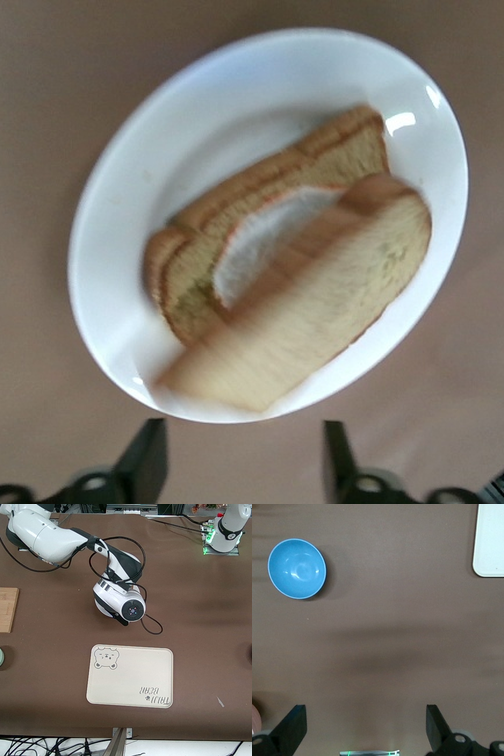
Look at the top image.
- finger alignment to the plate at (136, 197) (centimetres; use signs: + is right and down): (-5, -9)
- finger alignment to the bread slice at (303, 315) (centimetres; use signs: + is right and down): (+2, -4)
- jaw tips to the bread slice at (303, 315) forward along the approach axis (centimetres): 4
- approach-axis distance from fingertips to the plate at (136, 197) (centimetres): 5
